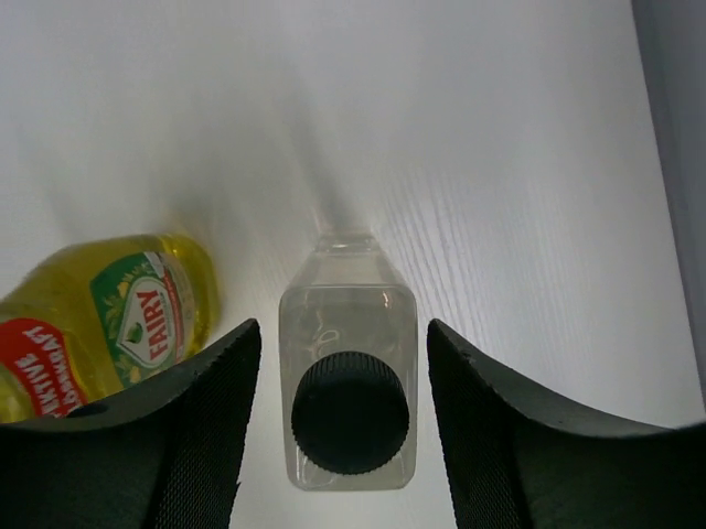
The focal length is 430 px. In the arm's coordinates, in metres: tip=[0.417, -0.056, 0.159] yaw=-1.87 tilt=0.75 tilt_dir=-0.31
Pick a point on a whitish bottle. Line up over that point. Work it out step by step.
Whitish bottle: pixel (351, 409)
Where the gripper would land: (342, 326)
Error right in the picture ~ 0.003 m
Error up in the picture ~ -0.016 m
Picture right, in the arm's axes = (cos(yaw), sin(yaw)) = (cos(-1.87), sin(-1.87)) = (-0.295, -0.956)
Picture up, in the arm's axes = (-sin(yaw), cos(yaw)) = (0.956, -0.295)
Move = error right * picture right + error up * picture up = 0.003 * (-0.295, -0.956) + (-0.016) * (0.956, -0.295) = (-0.016, 0.002) m
Target = tip + move = (0.417, -0.056) + (-0.016, 0.002) = (0.401, -0.054) m
Distance to move = sqrt((-0.016)**2 + 0.002**2) = 0.016 m
Lined up before moving (within 0.02 m)? 0.016 < 0.02, so yes
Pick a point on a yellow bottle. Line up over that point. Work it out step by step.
Yellow bottle: pixel (110, 320)
Where the gripper would land: (342, 326)
Error right in the picture ~ -0.096 m
Error up in the picture ~ -0.005 m
Picture right, in the arm's axes = (cos(yaw), sin(yaw)) = (cos(-1.87), sin(-1.87)) = (-0.295, -0.956)
Picture up, in the arm's axes = (-sin(yaw), cos(yaw)) = (0.956, -0.295)
Move = error right * picture right + error up * picture up = -0.096 * (-0.295, -0.956) + (-0.005) * (0.956, -0.295) = (0.024, 0.093) m
Target = tip + move = (0.417, -0.056) + (0.024, 0.093) = (0.441, 0.037) m
Distance to move = sqrt(0.024**2 + 0.093**2) = 0.096 m
Lined up before moving (within 0.02 m)? 0.096 >= 0.02, so no
